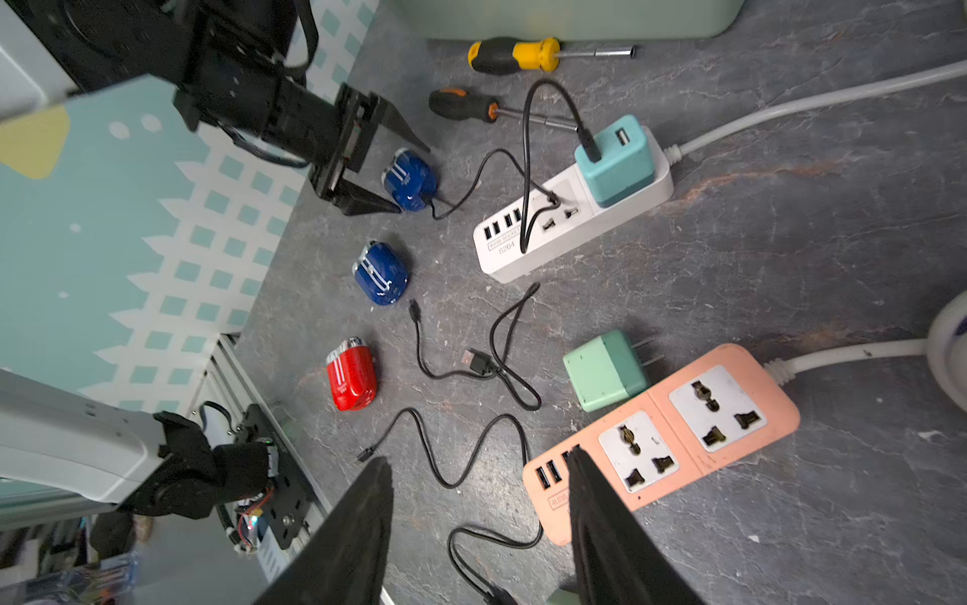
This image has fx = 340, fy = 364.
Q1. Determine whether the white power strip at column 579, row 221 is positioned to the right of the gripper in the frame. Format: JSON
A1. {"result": true}

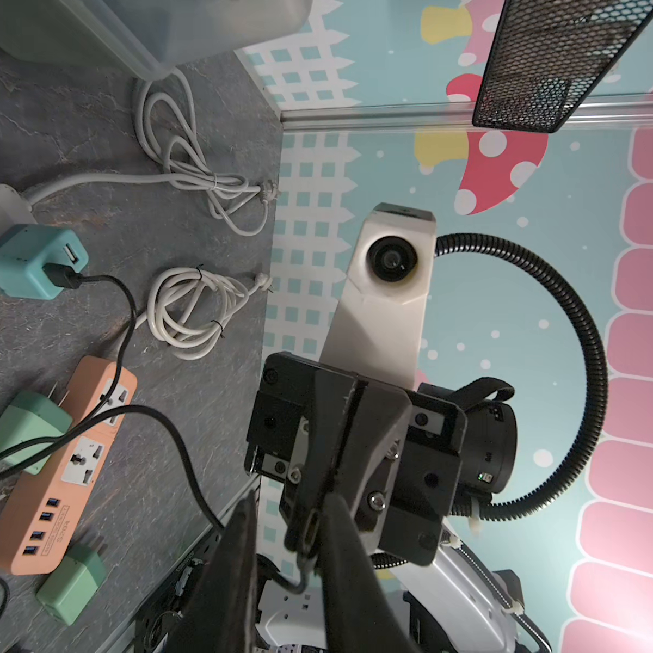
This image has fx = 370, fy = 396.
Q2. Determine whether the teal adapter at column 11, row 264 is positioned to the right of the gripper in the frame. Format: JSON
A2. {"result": false}

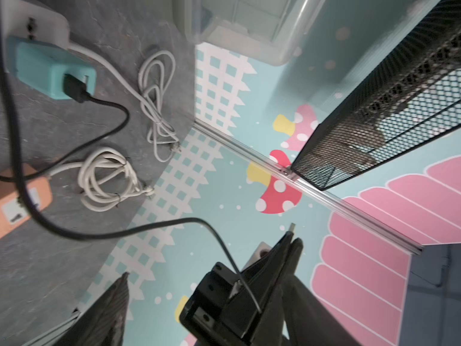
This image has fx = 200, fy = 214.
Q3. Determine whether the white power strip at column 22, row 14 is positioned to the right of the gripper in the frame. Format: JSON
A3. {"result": false}

